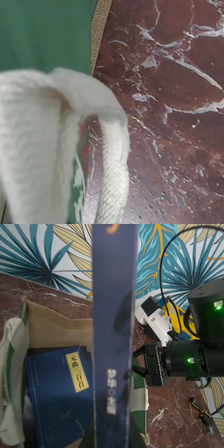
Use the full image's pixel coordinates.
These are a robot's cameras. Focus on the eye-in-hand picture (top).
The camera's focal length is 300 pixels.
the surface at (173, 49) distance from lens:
0.287 m
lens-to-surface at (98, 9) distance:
0.281 m
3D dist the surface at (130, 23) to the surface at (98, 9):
0.032 m
